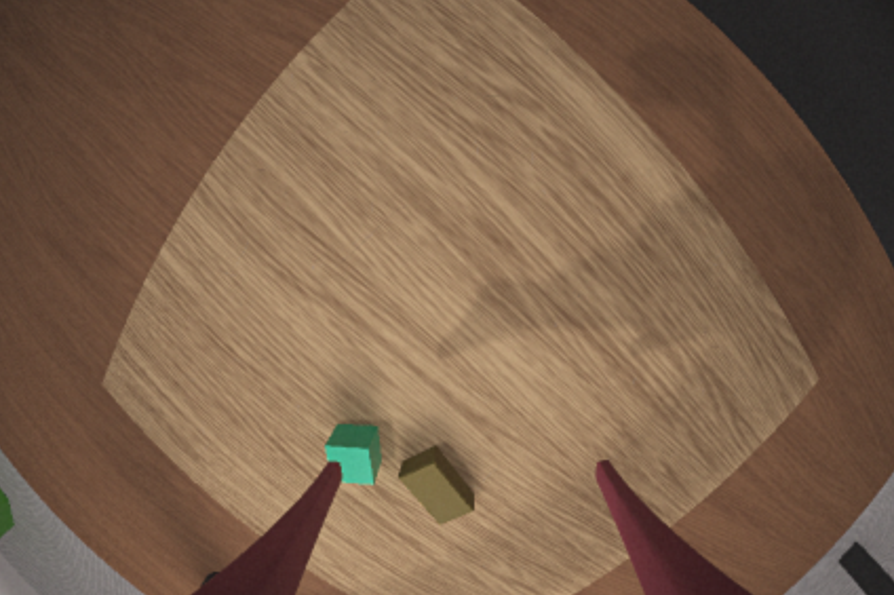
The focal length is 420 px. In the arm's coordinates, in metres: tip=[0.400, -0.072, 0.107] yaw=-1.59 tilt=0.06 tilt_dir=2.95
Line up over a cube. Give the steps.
Cube: at (355, 452)
Spot straight below the gripper: (470, 377)
Gap right in the picture ≈ -0.070 m
Gap up in the picture ≈ -0.039 m
Picture right, in the arm's axes = (cos(yaw), sin(yaw)) = (cos(-1.59), sin(-1.59)) = (-0.019, -1.000)
Picture up, in the arm's axes = (-sin(yaw), cos(yaw)) = (1.000, -0.019)
Move = gap right * picture right + gap up * picture up = -0.070 * (-0.019, -1.000) + (-0.039) * (1.000, -0.019) = (-0.038, 0.071) m
New position = tip + move = (0.400, -0.072) + (-0.038, 0.071) = (0.362, -0.001) m
Distance to move = sqrt((-0.038)^2 + 0.071^2) = 0.081 m
Lined up before moving (within 0.02 m)? 0.081 >= 0.02, so no
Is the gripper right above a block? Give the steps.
Block: at (437, 486)
Spot straight below the gripper: (470, 377)
Gap right in the picture ≈ -0.022 m
Gap up in the picture ≈ -0.069 m
Picture right, in the arm's axes = (cos(yaw), sin(yaw)) = (cos(-1.59), sin(-1.59)) = (-0.019, -1.000)
Picture up, in the arm's axes = (-sin(yaw), cos(yaw)) = (1.000, -0.019)
Move = gap right * picture right + gap up * picture up = -0.022 * (-0.019, -1.000) + (-0.069) * (1.000, -0.019) = (-0.069, 0.023) m
New position = tip + move = (0.400, -0.072) + (-0.069, 0.023) = (0.331, -0.049) m
Distance to move = sqrt((-0.069)^2 + 0.023^2) = 0.073 m
Lined up (within 0.02 m)? 0.073 >= 0.02, so no
